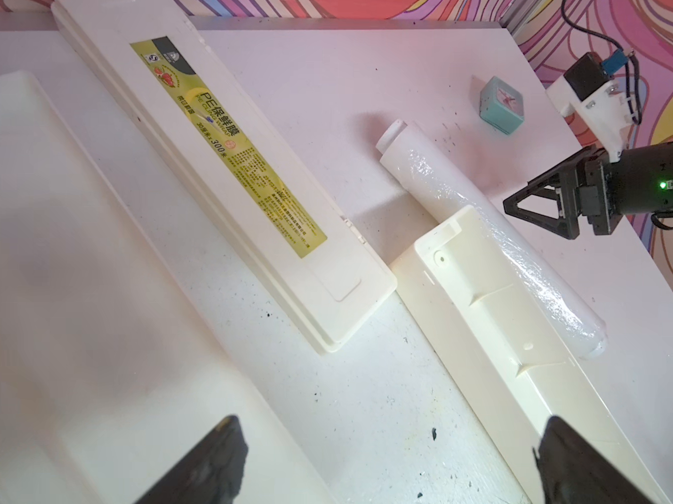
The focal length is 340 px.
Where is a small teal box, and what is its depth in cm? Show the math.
Position in the image: (502, 105)
Opposite edges: (480, 91), (523, 121)
Size in pixels = sqrt((523 - 480)^2 + (121 - 91)^2) = 52 px
Actual size: about 7.5 cm
Distance from the camera = focal length * actual size / size in pixels = 340 * 7.5 / 52 = 49.0 cm
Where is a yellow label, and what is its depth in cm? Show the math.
Position in the image: (237, 169)
Opposite edges: (150, 43), (314, 249)
Size in pixels = sqrt((314 - 150)^2 + (249 - 43)^2) = 263 px
Actual size: about 21.5 cm
Distance from the camera = focal length * actual size / size in pixels = 340 * 21.5 / 263 = 27.8 cm
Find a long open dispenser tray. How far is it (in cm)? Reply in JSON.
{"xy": [502, 323], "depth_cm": 35.5}
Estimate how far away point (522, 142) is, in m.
0.523
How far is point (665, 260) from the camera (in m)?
0.609
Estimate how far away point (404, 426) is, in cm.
28.6
